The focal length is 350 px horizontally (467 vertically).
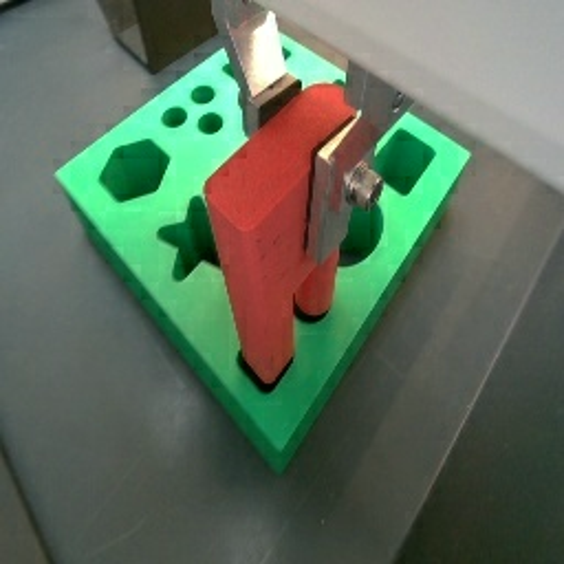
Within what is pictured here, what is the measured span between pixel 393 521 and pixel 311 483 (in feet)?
0.167

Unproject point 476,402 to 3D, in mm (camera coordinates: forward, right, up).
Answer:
(235, 139, -61)

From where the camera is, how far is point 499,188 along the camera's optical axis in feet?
1.060

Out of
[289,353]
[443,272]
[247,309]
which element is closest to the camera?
[247,309]

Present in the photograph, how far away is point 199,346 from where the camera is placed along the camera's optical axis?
0.654 feet

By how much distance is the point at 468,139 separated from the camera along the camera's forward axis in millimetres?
353

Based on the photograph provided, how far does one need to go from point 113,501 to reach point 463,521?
0.650ft

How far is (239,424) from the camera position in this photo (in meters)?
0.221

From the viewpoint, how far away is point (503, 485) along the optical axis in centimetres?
16.5

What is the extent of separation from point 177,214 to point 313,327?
11.3cm

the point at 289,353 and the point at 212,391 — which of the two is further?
the point at 212,391

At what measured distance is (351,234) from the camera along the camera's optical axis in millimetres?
272

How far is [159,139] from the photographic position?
0.276 m

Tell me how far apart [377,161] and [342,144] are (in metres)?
0.186

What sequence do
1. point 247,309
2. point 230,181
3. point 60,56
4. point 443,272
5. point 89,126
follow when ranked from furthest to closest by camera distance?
1. point 60,56
2. point 89,126
3. point 443,272
4. point 247,309
5. point 230,181

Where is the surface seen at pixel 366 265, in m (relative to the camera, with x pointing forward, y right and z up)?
(0.224, 0.059, 0.009)

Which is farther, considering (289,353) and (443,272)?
(443,272)

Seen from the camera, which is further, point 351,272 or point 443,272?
point 443,272

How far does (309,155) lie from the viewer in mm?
122

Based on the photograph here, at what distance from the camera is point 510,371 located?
0.741 feet

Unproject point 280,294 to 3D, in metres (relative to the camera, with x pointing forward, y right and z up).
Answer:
(0.145, 0.002, -0.003)

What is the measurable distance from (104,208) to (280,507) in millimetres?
193

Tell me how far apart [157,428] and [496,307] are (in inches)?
10.30
